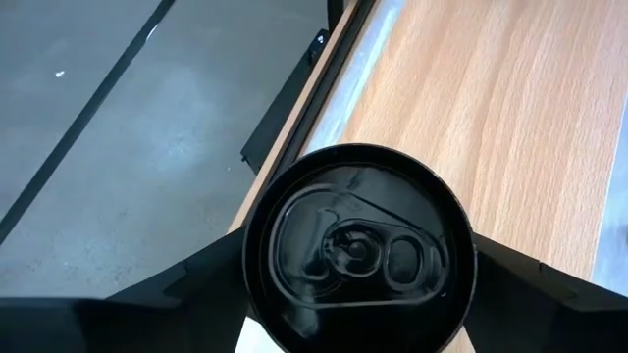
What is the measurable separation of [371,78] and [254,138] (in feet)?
1.852

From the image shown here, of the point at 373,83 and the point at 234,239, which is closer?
the point at 234,239

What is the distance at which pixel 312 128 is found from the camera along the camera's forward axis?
1.363 feet

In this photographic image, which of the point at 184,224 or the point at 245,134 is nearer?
the point at 184,224

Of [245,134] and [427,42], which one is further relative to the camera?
[245,134]

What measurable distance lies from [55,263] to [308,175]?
5.058 ft

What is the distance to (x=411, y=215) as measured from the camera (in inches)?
3.01

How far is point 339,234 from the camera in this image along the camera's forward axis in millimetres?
76

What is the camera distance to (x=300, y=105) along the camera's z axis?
1.393 ft

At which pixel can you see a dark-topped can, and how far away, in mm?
(358, 249), 75 mm

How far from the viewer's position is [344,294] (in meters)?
0.073

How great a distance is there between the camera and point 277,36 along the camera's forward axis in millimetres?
1562

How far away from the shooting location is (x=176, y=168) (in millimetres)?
1333

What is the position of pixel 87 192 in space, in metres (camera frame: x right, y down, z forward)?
(-0.957, 0.055, 1.315)

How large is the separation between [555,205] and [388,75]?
16.1 centimetres

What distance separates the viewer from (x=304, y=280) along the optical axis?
75mm

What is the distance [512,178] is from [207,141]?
51.44 inches

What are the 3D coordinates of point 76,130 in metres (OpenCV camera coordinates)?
(-1.106, -0.224, 1.443)
